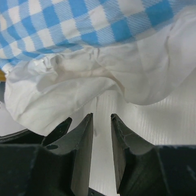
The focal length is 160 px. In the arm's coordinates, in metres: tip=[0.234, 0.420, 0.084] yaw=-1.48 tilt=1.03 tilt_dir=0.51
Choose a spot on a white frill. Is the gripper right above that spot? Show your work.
White frill: at (96, 81)
Where the gripper would land: (133, 111)
Offset right in the image ~ 0.007 m, after correcting for the viewing angle (in raw pixels, the point is left of the landing spot)
Offset up in the image ~ 0.031 m
Image right, in the arm's axes = (cos(yaw), sin(yaw)) = (cos(-1.48), sin(-1.48)) = (0.091, -0.996)
Image up, in the arm's axes = (-sin(yaw), cos(yaw)) = (0.996, 0.091)
Move = offset right * image right + offset up * image up = 0.007 * (0.091, -0.996) + 0.031 * (0.996, 0.091) = (0.032, -0.004) m
Target = tip + move = (0.234, 0.420) + (0.032, -0.004) = (0.266, 0.416) m
Distance to move = sqrt(0.032**2 + (-0.004)**2) = 0.032 m
Lined up (within 0.02 m)? 0.032 >= 0.02, so no
